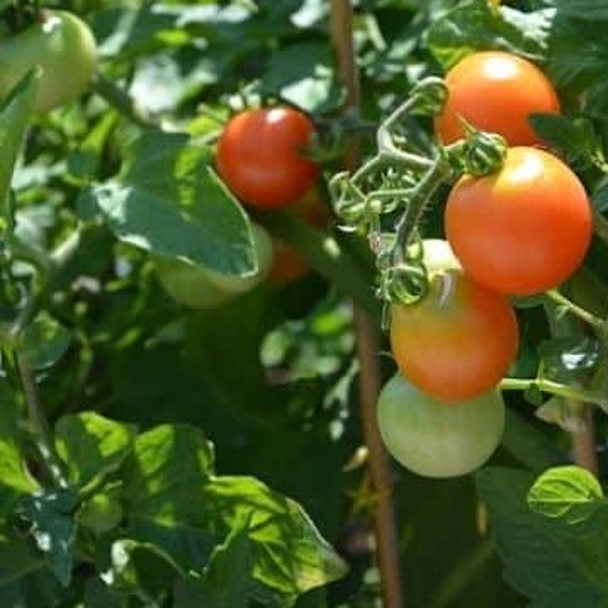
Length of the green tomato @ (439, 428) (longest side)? 0.050 m
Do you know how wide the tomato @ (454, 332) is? 0.049 m
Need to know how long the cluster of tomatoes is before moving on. 0.164 m
